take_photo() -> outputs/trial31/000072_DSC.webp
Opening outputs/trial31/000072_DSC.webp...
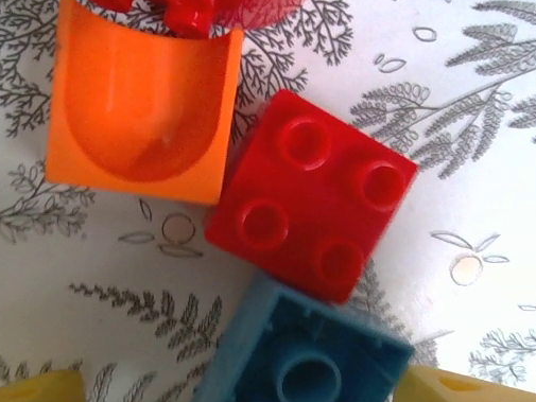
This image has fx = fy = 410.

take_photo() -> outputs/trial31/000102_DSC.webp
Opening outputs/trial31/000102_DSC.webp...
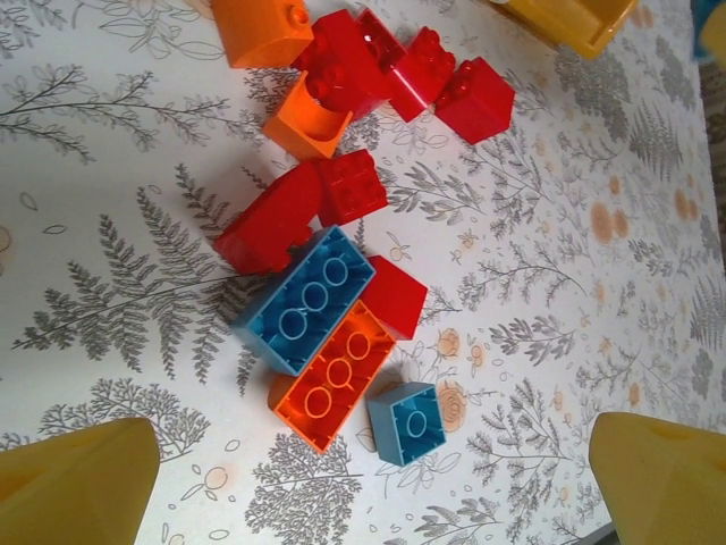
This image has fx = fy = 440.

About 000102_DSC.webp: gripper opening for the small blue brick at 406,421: 0.037 m.
